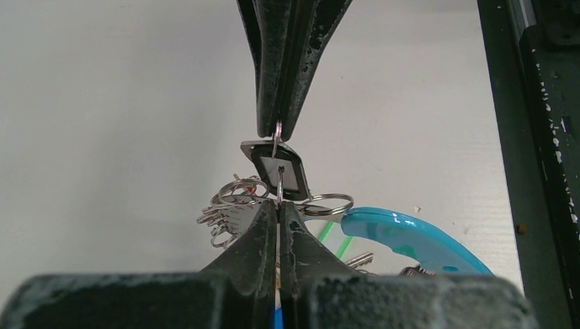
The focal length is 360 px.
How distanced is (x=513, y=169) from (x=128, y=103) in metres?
0.391

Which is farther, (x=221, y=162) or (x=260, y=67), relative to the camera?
(x=221, y=162)

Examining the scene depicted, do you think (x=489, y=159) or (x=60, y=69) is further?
(x=60, y=69)

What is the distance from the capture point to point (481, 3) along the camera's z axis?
15.90 inches

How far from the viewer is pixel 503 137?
12.88 inches

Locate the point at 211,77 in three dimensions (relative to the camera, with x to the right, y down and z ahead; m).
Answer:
(-0.087, -0.096, 0.401)

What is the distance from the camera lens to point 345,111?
35.1 cm

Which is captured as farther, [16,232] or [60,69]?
[60,69]

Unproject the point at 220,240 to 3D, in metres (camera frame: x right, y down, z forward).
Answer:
(-0.059, 0.065, 0.311)

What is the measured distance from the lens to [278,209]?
0.438 feet

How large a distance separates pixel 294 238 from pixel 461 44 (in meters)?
0.347

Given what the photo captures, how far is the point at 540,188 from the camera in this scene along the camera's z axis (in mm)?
303

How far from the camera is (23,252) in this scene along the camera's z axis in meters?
0.338

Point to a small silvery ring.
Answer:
(279, 164)

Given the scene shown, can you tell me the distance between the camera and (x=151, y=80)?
415 millimetres

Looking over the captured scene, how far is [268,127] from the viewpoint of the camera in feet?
0.448

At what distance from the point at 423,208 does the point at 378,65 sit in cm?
15.7

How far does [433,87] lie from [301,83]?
0.266m
